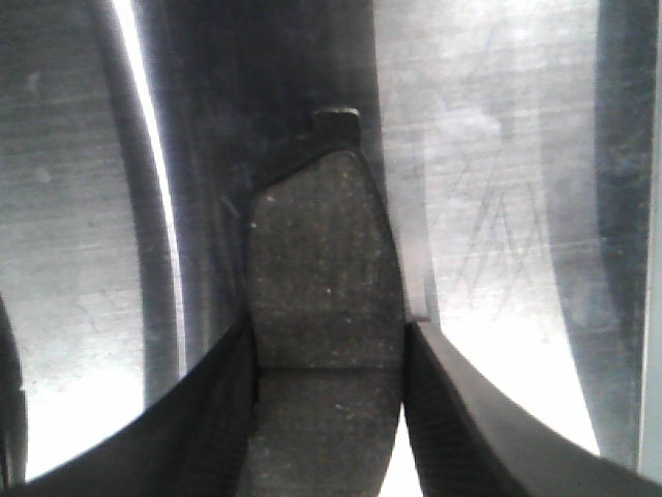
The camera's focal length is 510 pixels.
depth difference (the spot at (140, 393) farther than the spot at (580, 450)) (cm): 6.7
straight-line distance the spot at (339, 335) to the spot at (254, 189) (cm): 3.9
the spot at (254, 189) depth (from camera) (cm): 12.0
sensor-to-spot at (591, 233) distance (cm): 12.0
